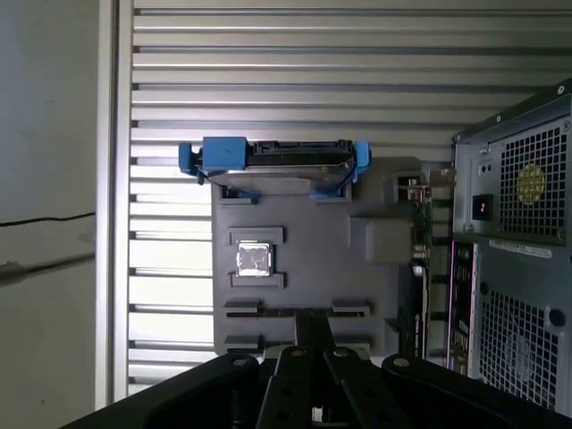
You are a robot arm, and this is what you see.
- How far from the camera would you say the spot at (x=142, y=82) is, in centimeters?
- 37.5 cm
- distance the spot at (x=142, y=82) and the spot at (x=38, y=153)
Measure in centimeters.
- 109.6 cm
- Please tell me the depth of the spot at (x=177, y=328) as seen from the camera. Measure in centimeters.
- 37.6 cm
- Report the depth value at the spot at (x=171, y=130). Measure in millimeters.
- 374 mm
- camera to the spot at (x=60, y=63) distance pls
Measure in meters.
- 1.202 m
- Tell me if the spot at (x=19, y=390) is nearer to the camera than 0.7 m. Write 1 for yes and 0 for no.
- 0
